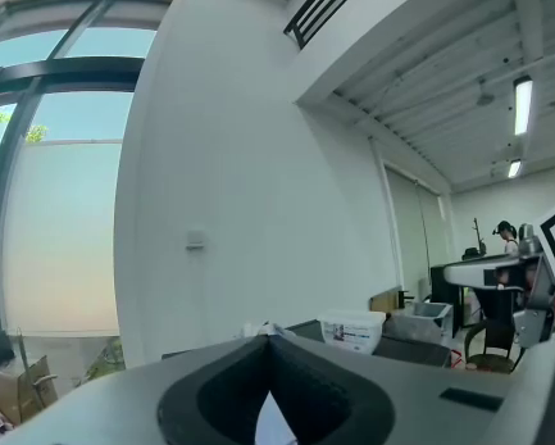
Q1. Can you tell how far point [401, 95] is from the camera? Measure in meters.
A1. 1.71 meters

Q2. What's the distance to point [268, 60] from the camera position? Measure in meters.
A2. 1.50 meters

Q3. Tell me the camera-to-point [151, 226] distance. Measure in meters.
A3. 0.79 meters

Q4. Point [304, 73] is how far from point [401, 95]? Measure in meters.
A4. 1.13 meters

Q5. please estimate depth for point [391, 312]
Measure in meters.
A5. 1.61 meters

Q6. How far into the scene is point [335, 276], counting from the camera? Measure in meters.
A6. 1.35 meters

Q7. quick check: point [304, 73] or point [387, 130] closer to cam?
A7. Point [304, 73]

